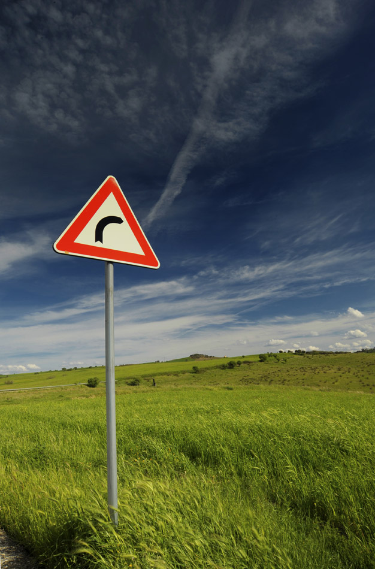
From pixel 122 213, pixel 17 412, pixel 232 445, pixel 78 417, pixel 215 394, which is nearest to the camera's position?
pixel 122 213

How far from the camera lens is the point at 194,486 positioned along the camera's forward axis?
12.8 ft

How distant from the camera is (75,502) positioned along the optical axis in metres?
3.32

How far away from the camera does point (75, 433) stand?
29.7ft

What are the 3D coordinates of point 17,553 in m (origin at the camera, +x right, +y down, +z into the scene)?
(-1.90, 3.00, 3.24)

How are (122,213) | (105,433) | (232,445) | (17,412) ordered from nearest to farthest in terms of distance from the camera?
(122,213) → (232,445) → (105,433) → (17,412)

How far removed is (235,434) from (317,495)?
292 cm

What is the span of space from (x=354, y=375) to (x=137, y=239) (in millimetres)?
73953

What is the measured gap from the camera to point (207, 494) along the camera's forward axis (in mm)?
3492

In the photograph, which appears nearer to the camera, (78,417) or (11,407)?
(78,417)

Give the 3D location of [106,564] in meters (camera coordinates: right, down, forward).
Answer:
(-0.64, 2.23, 2.31)

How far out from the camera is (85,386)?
6253cm

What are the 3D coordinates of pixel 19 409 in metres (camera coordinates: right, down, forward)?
(-10.94, 8.17, 18.94)

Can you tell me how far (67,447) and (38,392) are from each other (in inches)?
1882

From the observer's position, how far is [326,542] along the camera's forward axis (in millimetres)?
2949

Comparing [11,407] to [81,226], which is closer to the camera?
[81,226]

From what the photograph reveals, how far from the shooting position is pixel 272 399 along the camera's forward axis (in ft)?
66.4

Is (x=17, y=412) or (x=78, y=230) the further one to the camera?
(x=17, y=412)

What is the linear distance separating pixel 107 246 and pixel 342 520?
4.15 metres

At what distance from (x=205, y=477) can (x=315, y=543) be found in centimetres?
223

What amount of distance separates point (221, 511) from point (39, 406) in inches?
896

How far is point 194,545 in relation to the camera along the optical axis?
2463 millimetres

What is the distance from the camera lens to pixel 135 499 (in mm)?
3148
